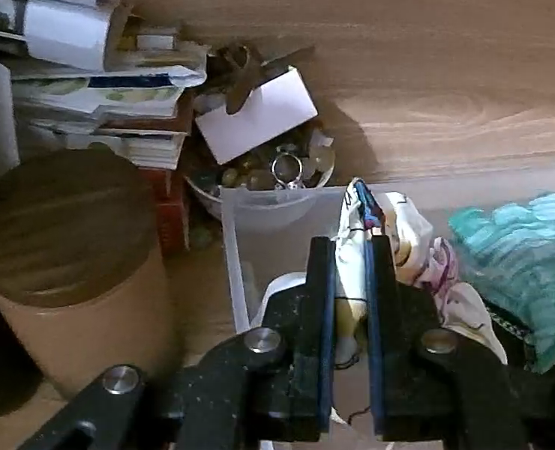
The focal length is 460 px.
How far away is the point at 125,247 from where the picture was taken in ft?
0.556

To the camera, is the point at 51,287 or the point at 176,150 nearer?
the point at 51,287

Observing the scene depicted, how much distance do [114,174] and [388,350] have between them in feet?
0.510

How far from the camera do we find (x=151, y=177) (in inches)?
10.13

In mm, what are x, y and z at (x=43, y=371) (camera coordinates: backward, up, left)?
(-205, -78, 119)

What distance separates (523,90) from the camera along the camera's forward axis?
36.9 cm

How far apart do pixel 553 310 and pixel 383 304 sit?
0.166 metres

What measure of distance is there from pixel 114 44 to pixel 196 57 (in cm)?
4.9

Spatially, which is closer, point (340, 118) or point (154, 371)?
point (154, 371)

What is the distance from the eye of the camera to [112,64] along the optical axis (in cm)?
22.1

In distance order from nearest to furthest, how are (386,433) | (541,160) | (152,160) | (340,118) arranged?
(386,433) → (152,160) → (340,118) → (541,160)

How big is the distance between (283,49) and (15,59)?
198 mm

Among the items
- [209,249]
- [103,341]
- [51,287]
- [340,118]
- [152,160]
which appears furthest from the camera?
[340,118]

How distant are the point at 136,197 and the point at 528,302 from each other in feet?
0.649

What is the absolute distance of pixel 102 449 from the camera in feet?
0.200

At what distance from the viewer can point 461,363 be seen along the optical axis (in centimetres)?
7.5

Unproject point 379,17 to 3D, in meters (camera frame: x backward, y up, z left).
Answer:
(-0.312, 0.154, -0.074)

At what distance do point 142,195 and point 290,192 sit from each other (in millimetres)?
93

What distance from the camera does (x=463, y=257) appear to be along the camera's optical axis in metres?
0.240

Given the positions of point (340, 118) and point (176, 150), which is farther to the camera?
point (340, 118)

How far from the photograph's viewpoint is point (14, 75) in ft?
0.628

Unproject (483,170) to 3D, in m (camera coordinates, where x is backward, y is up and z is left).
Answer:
(-0.424, 0.050, -0.204)

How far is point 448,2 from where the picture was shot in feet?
1.008
